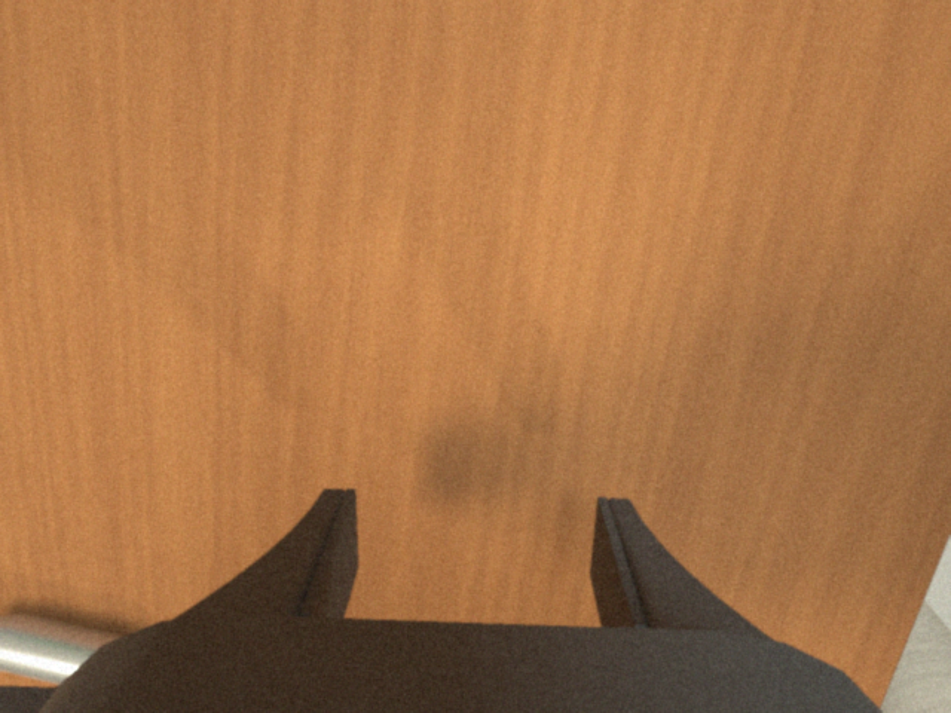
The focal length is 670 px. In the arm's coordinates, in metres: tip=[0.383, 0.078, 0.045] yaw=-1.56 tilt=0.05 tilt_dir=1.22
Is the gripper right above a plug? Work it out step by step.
Plug: at (46, 646)
Spot straight below the gripper: (481, 478)
Error right in the image ≈ -0.081 m
Error up in the image ≈ -0.036 m
Image right, in the arm's axes = (cos(yaw), sin(yaw)) = (cos(-1.56), sin(-1.56)) = (0.011, -1.000)
Image up, in the arm's axes = (-sin(yaw), cos(yaw)) = (1.000, 0.011)
Move = error right * image right + error up * image up = -0.081 * (0.011, -1.000) + (-0.036) * (1.000, 0.011) = (-0.037, 0.081) m
Goal = tip + move = (0.383, 0.078) + (-0.037, 0.081) = (0.346, 0.159) m
Distance to move = sqrt((-0.037)^2 + 0.081^2) = 0.089 m
Lined up (within 0.02 m)? 0.089 >= 0.02, so no
